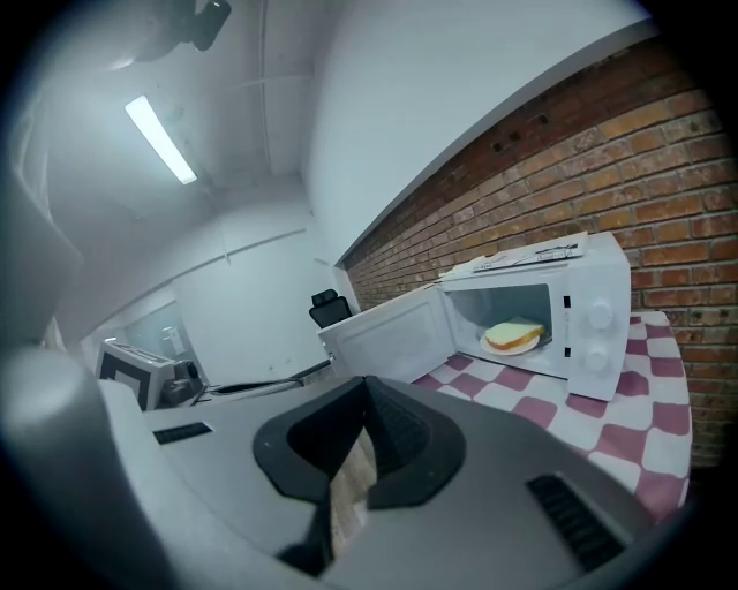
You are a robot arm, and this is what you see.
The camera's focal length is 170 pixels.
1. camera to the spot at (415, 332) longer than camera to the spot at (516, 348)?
Yep.
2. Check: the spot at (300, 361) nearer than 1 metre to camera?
Nope.
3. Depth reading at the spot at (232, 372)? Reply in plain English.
Close to 2.12 metres.
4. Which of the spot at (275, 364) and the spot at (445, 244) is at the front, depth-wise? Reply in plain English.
The closer one is the spot at (445, 244).
